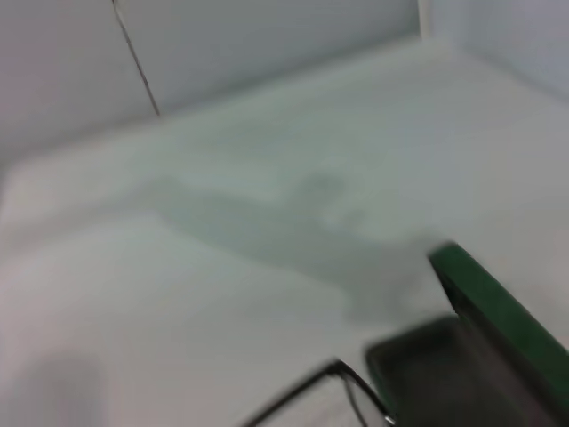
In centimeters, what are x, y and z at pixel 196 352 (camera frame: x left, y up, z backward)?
(6.7, -9.8, -38.5)

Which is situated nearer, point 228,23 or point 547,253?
point 547,253

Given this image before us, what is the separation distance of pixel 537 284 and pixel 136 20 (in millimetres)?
527

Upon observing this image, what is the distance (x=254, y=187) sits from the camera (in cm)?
55.5

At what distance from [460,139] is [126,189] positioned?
1.175 ft

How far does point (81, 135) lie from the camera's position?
71.7 cm

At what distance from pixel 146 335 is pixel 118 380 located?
0.037 metres

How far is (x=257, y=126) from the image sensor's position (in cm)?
64.6

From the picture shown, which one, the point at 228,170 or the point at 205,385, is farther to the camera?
the point at 228,170

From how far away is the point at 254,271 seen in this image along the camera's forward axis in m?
0.444

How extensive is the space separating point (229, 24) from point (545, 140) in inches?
15.75

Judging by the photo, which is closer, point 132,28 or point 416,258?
point 416,258

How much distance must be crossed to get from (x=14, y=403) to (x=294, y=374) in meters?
0.204

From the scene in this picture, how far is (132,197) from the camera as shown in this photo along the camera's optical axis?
1.914 ft

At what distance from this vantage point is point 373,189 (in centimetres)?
50.2

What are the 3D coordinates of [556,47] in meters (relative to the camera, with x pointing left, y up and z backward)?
(-0.268, 0.169, -0.550)

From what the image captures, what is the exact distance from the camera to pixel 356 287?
0.406m

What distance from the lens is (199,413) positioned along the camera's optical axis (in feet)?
1.137

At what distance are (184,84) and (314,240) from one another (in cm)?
35.4

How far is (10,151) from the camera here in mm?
697

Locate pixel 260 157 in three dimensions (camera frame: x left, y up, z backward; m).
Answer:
(0.033, 0.063, -0.595)
